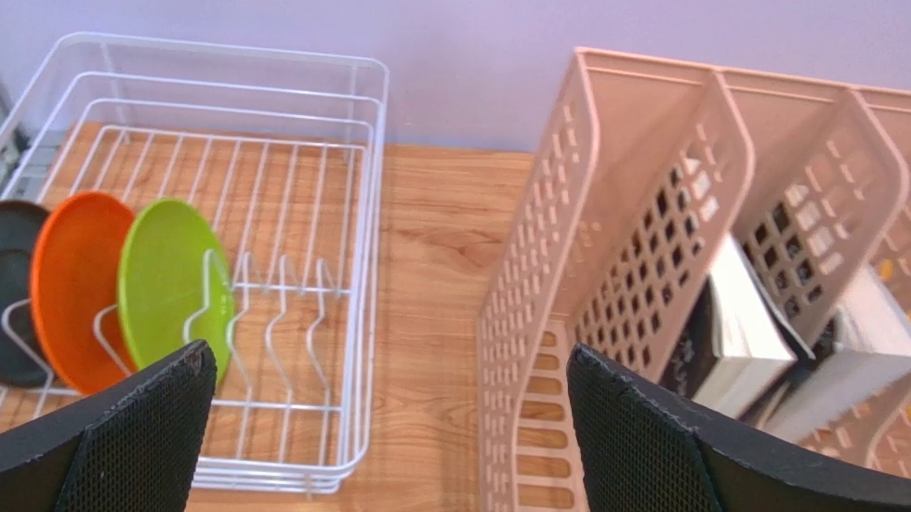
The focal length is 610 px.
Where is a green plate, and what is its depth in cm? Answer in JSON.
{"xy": [172, 239], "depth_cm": 43.9}
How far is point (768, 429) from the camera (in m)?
0.40
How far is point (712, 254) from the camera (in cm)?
32.4
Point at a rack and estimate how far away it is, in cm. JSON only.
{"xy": [238, 129], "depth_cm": 66.9}
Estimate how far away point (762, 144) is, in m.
0.38
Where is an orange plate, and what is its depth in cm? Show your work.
Position in the image: (85, 229)
Opposite edges: (74, 388), (85, 192)
Span in the image = √((85 - 74)² + (388 - 192)²) = 196 px
Real span ≈ 13.6 cm
Depth = focal length · real span / span in the image = 610 · 13.6 / 196 = 42.3 cm
